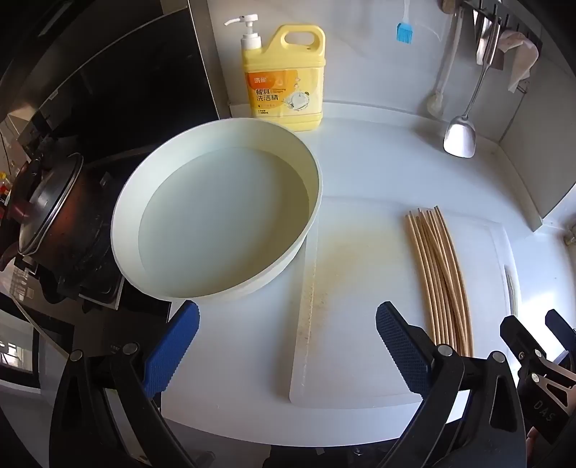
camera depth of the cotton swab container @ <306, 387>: not in this picture
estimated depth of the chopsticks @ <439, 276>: 23.6 cm
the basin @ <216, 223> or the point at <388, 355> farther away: the basin @ <216, 223>
